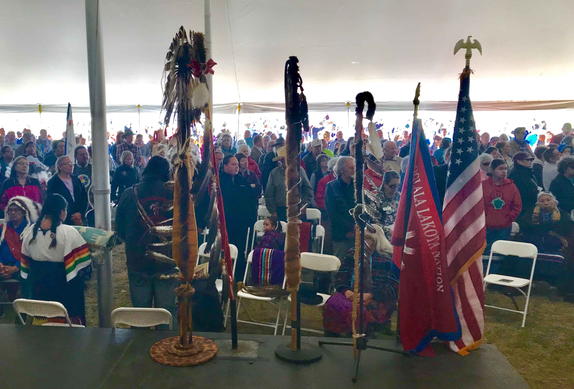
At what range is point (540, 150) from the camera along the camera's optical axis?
689cm

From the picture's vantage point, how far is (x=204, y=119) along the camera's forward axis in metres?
2.41

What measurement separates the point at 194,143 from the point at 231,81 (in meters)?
5.74

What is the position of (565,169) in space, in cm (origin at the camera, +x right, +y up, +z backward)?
(362, 32, -533)

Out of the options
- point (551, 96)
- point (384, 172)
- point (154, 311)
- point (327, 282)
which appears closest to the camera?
point (154, 311)

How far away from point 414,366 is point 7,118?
1470 centimetres

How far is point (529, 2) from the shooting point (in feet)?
22.3

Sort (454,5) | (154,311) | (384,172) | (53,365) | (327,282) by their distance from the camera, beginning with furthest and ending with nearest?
(454,5), (384,172), (327,282), (154,311), (53,365)

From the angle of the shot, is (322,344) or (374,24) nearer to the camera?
(322,344)

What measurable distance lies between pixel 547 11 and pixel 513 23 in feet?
1.73

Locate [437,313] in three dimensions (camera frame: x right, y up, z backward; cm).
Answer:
(95, -75, -259)

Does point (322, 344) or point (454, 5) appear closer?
point (322, 344)

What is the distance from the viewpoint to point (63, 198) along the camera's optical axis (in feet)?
11.5

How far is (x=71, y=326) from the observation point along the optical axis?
9.14 feet

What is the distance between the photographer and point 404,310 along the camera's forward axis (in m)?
2.62

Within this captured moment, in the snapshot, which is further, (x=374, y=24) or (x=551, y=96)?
(x=551, y=96)

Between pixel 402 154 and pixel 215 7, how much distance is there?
427 centimetres

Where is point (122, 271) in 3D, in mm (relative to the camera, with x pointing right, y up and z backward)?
(-2479, -1165, -6172)

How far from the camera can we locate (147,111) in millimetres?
12266

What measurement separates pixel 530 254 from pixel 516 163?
152cm

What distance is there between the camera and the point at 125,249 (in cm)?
340

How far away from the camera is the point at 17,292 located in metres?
4.42

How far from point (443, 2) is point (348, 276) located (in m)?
5.44
